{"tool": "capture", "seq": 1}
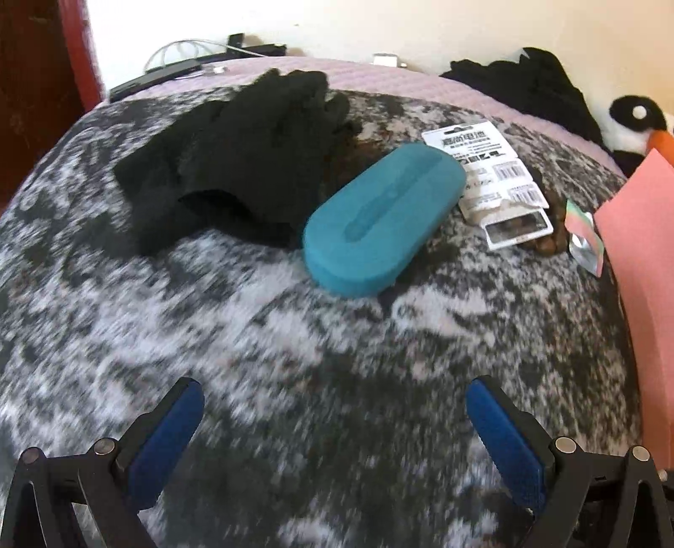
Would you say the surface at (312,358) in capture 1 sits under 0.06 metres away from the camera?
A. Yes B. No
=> B.
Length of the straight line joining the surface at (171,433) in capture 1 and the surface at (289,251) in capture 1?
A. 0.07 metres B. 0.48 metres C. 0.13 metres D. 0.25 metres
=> C.
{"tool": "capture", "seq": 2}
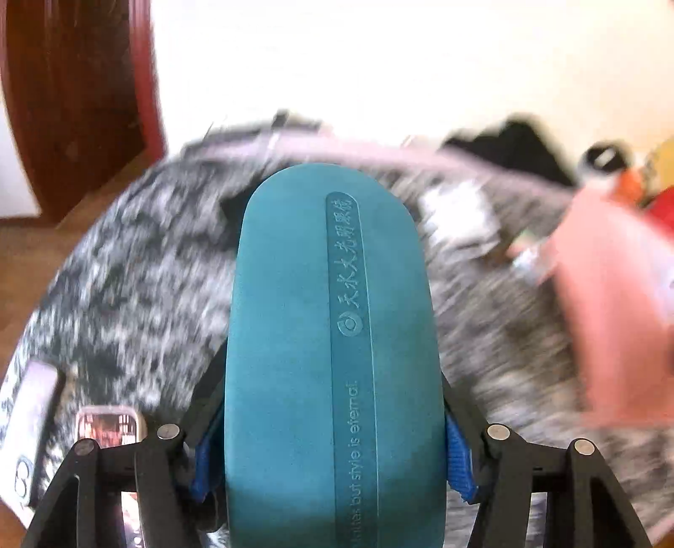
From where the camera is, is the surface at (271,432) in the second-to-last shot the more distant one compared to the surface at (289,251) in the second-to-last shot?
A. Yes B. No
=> B.
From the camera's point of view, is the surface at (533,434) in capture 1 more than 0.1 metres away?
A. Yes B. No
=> B.
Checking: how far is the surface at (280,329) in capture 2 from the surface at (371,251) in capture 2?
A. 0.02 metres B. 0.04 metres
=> B.
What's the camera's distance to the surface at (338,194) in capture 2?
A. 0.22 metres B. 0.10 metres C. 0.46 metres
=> B.
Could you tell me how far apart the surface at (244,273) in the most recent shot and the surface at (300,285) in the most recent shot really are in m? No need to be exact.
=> 0.02 metres
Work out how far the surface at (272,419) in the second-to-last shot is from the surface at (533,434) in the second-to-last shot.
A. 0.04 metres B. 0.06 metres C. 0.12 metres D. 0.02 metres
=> C.
